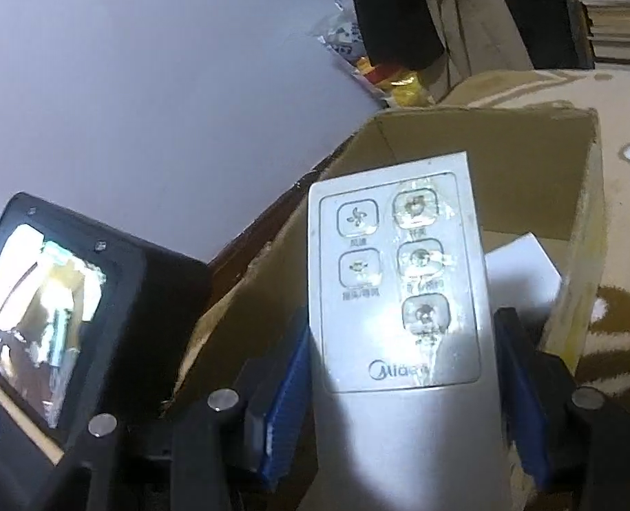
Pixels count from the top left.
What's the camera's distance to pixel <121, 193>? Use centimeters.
Roughly 98.4 cm from the viewpoint.
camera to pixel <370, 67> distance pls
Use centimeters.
I'd estimate 101.1 cm.
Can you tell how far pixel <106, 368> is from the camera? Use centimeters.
Approximately 8.4 cm.
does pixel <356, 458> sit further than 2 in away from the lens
Yes
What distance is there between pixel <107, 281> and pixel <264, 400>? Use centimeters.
The distance is about 4.7 cm.
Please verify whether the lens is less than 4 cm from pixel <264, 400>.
No
